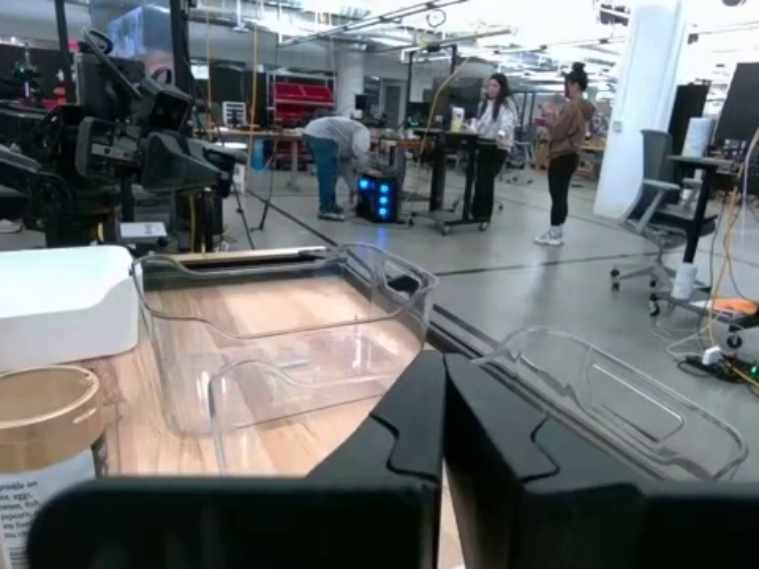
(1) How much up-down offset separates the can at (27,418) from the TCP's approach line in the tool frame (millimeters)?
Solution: down by 80
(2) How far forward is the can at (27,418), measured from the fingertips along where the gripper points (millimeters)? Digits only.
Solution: 97
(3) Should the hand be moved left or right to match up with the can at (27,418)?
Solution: left
